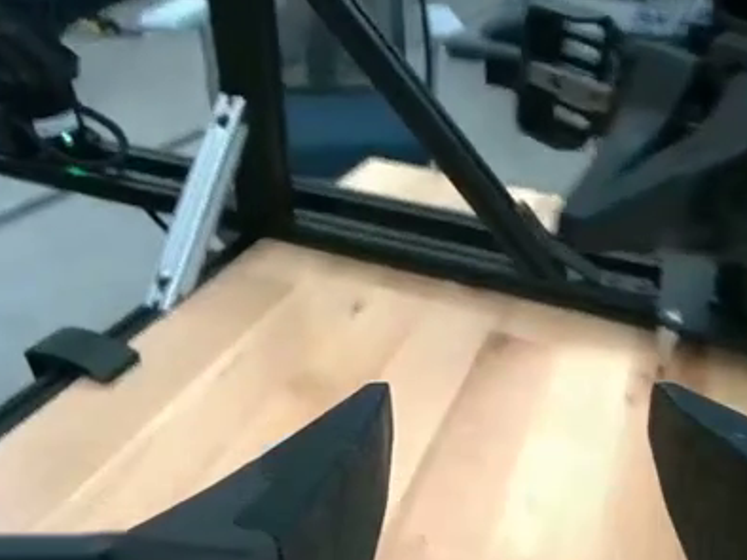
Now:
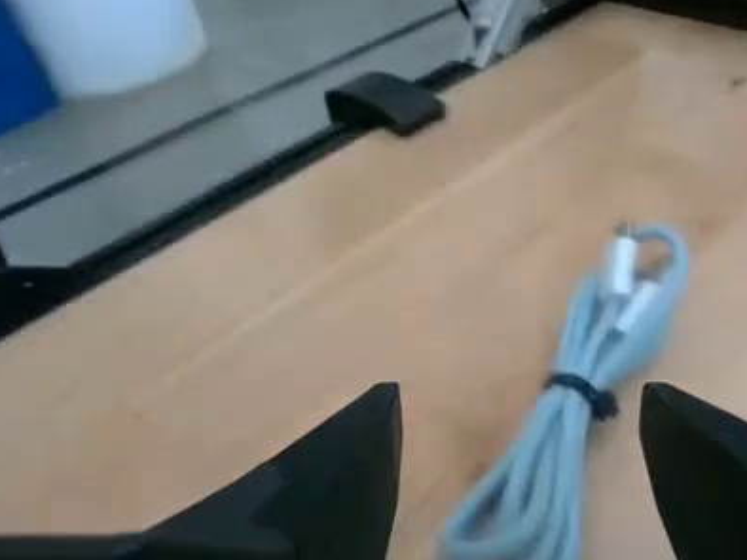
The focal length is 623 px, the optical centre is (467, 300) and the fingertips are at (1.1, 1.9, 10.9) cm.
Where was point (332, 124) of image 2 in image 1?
[36, 380]
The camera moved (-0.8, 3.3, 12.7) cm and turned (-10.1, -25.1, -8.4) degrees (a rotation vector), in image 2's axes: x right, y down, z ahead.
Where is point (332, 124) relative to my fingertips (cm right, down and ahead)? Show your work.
Match in image 1: (36, 380)
Lens distortion: small
With the camera's turn undone = (36, 380) rotated by (10.1, 25.1, 8.4) degrees = (363, 229)
Parallax in y = 229 - 124 = 105 px
Pixels from centre = 229 - 300 = -71 px
Depth = (focal length · move down - pixels from centre · move ahead) / parallax = (623 · 3.3 - (-71) · 12.7) / 105 = (2055.9 - (-901.7)) / 105 = 2957.6 / 105 = 28.2 cm
Right of the camera = (x - centre x) · depth / focal length = (332 - 467) · 28.2 / 623 = -6.1 cm
Down from the camera = (y - centre y) · depth / focal length = (124 - 300) · 28.2 / 623 = -8.0 cm
Offset = (right, down, depth) - fingertips = (-6.1, -8.0, 28.2) - (1.1, 1.9, 10.9) = (-7.2, -9.9, 17.3) cm
Would closing now pinch that exact spot? no
